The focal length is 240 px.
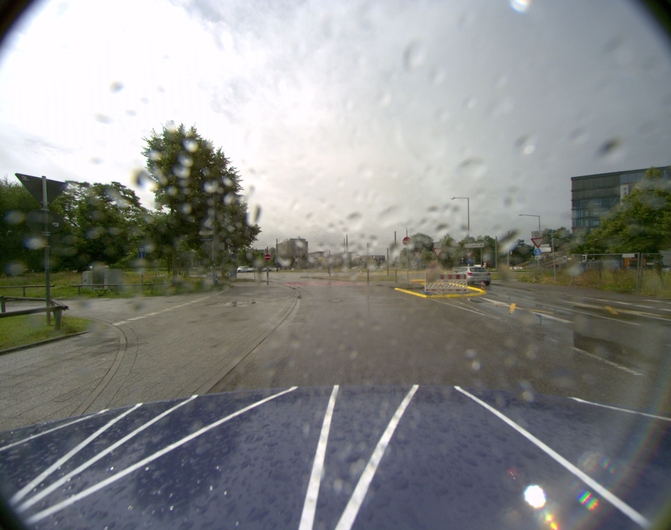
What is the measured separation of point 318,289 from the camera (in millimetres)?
16077

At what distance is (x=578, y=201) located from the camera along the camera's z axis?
73.3m

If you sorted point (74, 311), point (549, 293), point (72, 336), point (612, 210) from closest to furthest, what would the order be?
point (72, 336) < point (74, 311) < point (549, 293) < point (612, 210)

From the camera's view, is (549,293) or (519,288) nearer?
(549,293)

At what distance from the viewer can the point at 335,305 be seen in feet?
32.6

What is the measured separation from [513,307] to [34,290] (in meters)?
28.4

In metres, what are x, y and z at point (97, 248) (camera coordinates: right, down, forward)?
(-26.04, -2.07, 25.66)

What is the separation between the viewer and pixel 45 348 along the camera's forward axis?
15.3 feet

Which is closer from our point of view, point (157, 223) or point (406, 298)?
point (406, 298)

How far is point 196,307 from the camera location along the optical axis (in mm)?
9731

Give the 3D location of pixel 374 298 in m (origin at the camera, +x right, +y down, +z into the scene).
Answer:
(1.90, 1.55, 11.74)

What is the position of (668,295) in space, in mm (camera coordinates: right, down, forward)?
(14287, 1191, 10151)

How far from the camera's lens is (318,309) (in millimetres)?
8979

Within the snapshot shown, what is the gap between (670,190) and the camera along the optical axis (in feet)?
103

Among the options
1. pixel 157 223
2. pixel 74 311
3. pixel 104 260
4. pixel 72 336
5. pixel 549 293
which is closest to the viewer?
pixel 72 336

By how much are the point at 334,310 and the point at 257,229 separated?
24782 millimetres

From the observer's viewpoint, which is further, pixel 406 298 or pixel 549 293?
pixel 549 293

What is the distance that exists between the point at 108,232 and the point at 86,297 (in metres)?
18.0

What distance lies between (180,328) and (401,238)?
40.5 feet

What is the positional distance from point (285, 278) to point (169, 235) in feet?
53.2

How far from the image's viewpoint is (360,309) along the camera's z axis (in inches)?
354

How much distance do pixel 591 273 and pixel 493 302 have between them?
29.6ft

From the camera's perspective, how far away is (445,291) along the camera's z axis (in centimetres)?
1203
